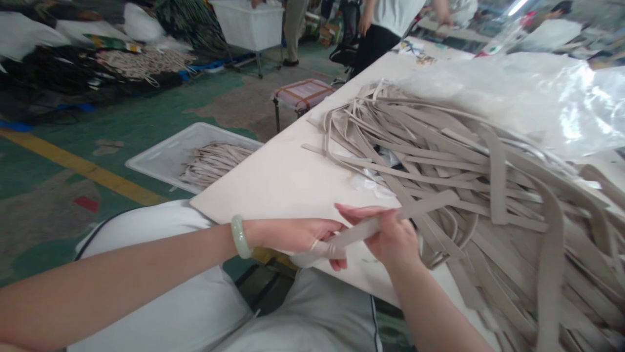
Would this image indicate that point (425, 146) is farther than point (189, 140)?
No

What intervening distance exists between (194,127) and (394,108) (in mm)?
1067

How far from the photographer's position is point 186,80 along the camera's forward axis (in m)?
1.79

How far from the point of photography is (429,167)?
38.2 cm

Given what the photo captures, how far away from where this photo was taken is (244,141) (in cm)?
101.6

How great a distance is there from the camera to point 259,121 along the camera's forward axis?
5.126 ft

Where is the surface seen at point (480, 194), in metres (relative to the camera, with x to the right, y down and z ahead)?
(0.349, 0.046, 0.321)

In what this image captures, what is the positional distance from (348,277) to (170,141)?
118.3 cm

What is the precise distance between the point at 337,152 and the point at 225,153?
756 mm

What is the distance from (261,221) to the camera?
0.648 feet

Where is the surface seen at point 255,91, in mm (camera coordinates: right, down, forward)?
(-748, -1484, 1963)

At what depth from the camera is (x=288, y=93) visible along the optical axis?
196.5 centimetres

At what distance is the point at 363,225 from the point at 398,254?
0.199ft

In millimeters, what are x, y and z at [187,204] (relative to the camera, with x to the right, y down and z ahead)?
(-251, 70, 304)

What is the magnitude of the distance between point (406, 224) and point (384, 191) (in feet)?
0.58

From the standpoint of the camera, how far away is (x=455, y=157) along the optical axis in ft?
1.13

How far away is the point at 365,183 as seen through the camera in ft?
1.25

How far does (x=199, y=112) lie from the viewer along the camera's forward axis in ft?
4.96

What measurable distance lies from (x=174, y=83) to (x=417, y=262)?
2.73m
